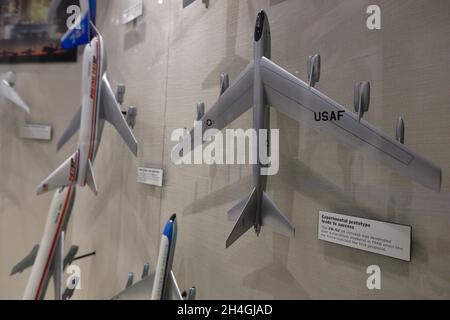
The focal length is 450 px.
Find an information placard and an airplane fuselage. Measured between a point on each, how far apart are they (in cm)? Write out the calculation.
Information placard: at (366, 235), depth ~ 70.4 cm
Airplane fuselage: at (261, 109), depth ~ 77.3 cm
Difference in the image plane ~ 25.8 cm
Depth difference = 77.3 - 70.4 = 6.9 cm
Distance = sqrt(difference in the image plane**2 + depth difference**2) = sqrt(25.8**2 + 6.9**2) = 26.7 cm
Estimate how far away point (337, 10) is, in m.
0.760
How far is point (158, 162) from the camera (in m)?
1.005
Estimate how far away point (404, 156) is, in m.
0.638
